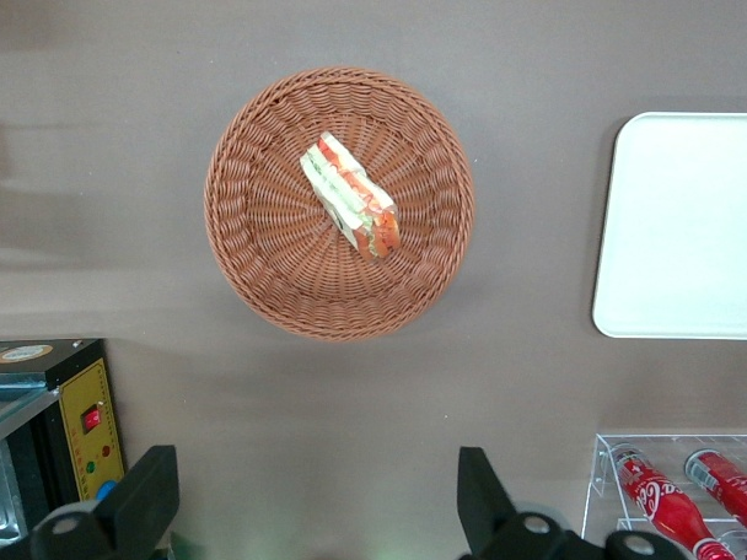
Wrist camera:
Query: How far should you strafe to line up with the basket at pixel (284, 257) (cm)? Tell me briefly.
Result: Should be 7.3 cm left.
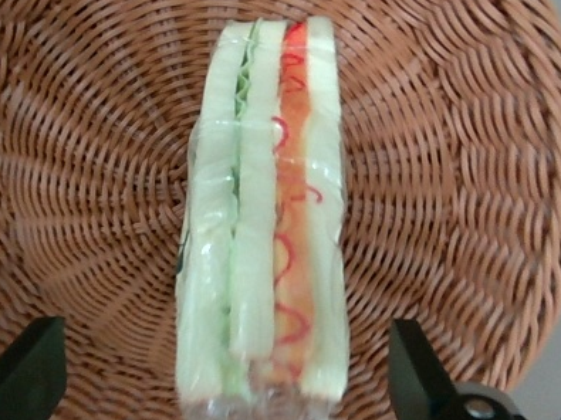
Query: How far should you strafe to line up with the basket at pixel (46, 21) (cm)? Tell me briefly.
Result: Should be 8.9 cm left.
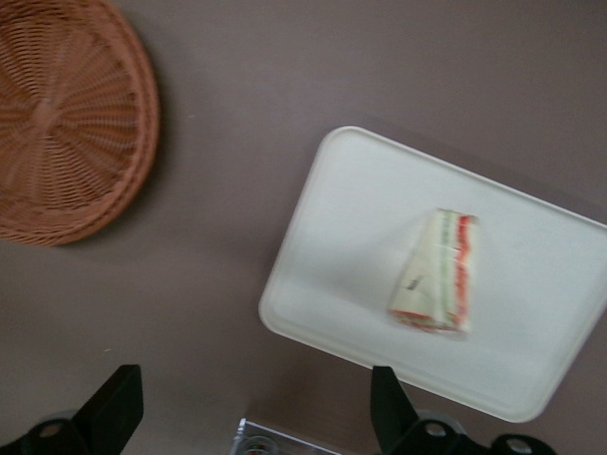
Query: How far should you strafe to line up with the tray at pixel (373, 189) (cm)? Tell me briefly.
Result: Should be 11.3 cm right.
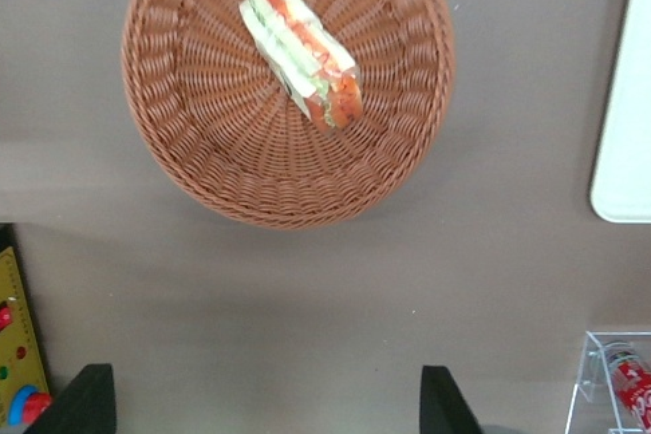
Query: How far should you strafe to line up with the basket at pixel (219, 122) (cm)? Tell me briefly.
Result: Should be 7.7 cm left.
